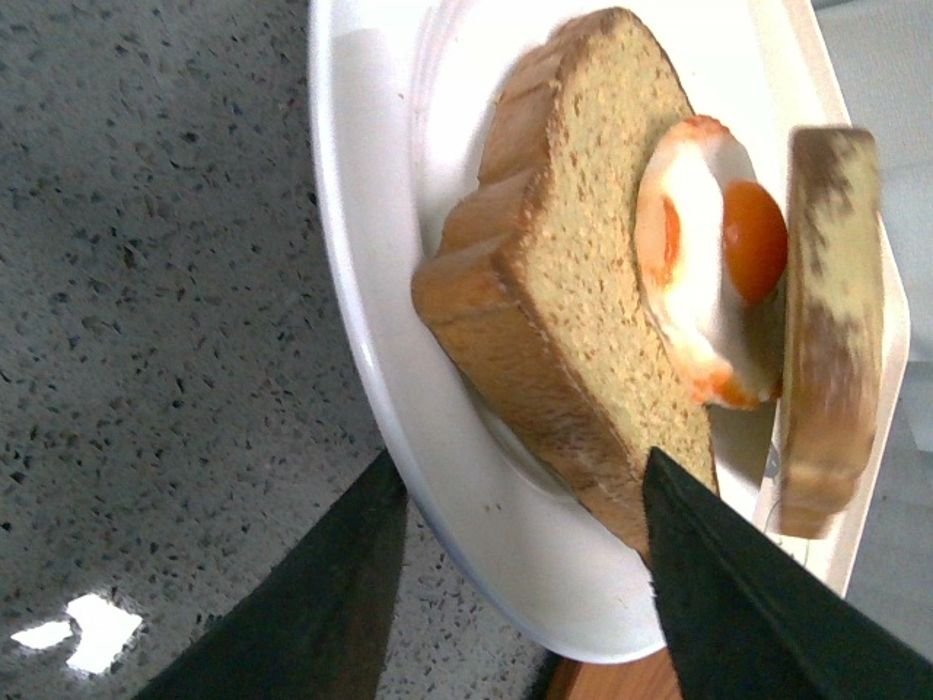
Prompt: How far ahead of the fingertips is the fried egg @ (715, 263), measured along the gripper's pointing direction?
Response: around 60 mm

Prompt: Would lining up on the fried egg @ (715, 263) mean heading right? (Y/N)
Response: Y

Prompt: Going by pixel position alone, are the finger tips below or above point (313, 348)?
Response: below

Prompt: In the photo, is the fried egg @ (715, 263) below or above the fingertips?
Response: above

